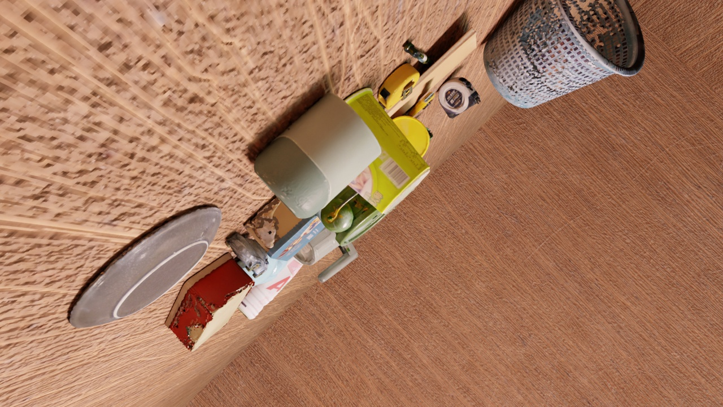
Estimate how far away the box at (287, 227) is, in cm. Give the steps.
Endpoints: (271, 258), (318, 215)
Actual size ≈ 9.4 cm
Apparent size = √((318 − 271)² + (258 − 215)²) = 64 px
Focal length ≈ 520 px
Depth = focal length × actual size / apparent size = 520 × 9.4 / 64 = 76.4 cm
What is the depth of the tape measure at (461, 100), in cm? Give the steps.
Endpoints: (440, 105), (472, 86)
Actual size ≈ 7.0 cm
Apparent size = √((472 − 440)² + (105 − 86)²) = 37 px
Depth = focal length × actual size / apparent size = 520 × 7.0 / 37 = 98.4 cm
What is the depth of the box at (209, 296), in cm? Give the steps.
Endpoints: (171, 330), (242, 269)
Actual size ≈ 13.9 cm
Apparent size = √((242 − 171)² + (330 − 269)²) = 94 px
Depth = focal length × actual size / apparent size = 520 × 13.9 / 94 = 76.9 cm
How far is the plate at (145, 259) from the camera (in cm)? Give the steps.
Endpoints: (72, 325), (221, 210)
Actual size ≈ 19.2 cm
Apparent size = √((221 − 72)² + (325 − 210)²) = 188 px
Depth = focal length × actual size / apparent size = 520 × 19.2 / 188 = 53.1 cm
